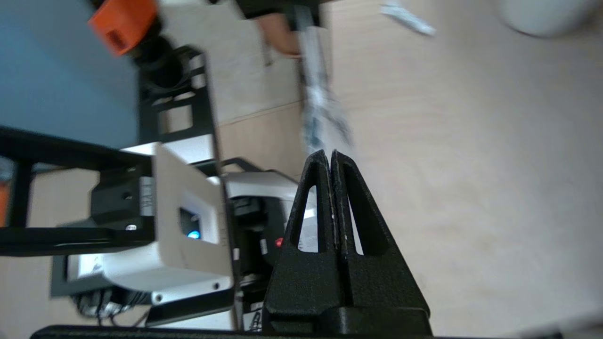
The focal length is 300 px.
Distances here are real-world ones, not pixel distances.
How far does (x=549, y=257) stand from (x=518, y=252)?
29 mm

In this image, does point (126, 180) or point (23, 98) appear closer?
point (126, 180)

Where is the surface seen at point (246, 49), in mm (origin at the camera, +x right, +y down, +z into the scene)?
(-291, -627, 1563)

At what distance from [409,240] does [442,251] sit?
35mm

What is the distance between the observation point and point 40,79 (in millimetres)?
940

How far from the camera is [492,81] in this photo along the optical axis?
0.378 meters

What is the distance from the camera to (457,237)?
0.320 m

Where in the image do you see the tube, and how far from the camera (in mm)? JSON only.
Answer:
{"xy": [407, 21], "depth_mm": 429}

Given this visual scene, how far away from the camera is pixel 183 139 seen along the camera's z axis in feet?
1.974

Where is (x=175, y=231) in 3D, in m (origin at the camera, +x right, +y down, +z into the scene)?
(-0.144, 0.070, 0.343)

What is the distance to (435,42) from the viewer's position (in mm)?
411

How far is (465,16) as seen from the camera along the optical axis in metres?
0.421

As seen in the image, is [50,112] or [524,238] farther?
[50,112]

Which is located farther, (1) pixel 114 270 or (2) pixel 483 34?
(2) pixel 483 34

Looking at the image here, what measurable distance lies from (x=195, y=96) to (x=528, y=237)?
0.613m

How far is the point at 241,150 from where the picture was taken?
53.26 inches

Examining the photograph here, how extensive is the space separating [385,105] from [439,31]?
142mm

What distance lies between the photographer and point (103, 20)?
0.464 metres
